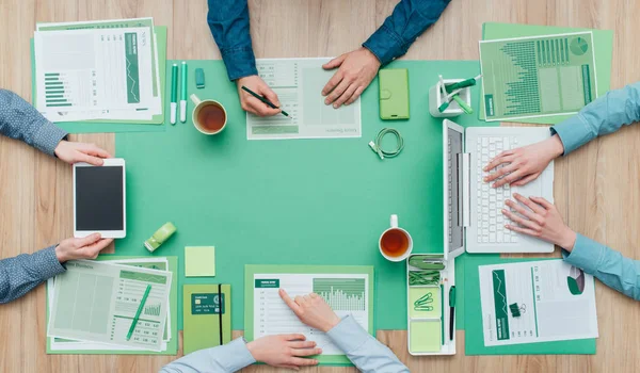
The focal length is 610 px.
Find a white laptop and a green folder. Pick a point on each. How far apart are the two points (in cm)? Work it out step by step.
White laptop: at (479, 195), depth ≈ 159.2 cm
Green folder: at (117, 124), depth ≈ 160.1 cm
Difference in the image plane ≈ 95.8 cm
Depth difference = 160.1 - 159.2 = 0.9 cm
Distance = √(difference in the image plane² + depth difference²) = √(95.8² + 0.9²) = 95.8 cm
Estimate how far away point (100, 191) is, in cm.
156.1
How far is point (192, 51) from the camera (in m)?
1.604
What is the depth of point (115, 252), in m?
1.603
